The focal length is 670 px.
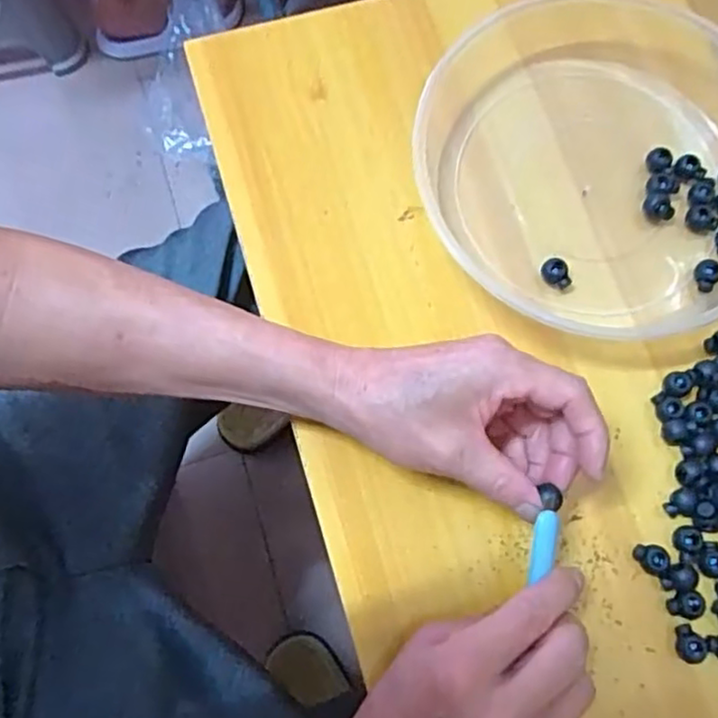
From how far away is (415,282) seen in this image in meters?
0.420

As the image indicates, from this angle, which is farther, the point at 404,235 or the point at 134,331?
the point at 404,235

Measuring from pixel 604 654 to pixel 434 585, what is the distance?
3.85 inches

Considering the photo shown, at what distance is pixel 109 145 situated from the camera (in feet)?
3.515

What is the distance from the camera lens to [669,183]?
0.431 metres

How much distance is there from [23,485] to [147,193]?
644mm

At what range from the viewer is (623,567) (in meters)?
0.369

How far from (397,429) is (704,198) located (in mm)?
262

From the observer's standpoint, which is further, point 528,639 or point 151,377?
point 151,377

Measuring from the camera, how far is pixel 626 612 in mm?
361

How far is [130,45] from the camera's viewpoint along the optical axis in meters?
1.079

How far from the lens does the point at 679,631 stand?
35.4 cm

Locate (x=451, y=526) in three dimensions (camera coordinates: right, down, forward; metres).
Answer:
(0.052, 0.094, 0.374)

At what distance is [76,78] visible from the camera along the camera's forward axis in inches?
42.86

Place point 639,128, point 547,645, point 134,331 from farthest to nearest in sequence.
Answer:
point 639,128 → point 134,331 → point 547,645

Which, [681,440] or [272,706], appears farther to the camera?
[272,706]

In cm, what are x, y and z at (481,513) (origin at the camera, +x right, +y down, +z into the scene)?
(6.9, 8.8, 37.6)

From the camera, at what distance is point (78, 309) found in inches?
13.78

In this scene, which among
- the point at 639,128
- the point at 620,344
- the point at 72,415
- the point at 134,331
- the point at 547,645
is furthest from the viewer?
the point at 72,415

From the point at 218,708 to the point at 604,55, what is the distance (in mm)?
531

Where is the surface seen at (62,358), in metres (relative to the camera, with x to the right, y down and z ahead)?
(-0.153, 0.000, 0.354)

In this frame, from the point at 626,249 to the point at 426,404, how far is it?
191 millimetres

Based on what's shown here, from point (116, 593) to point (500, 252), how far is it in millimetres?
359
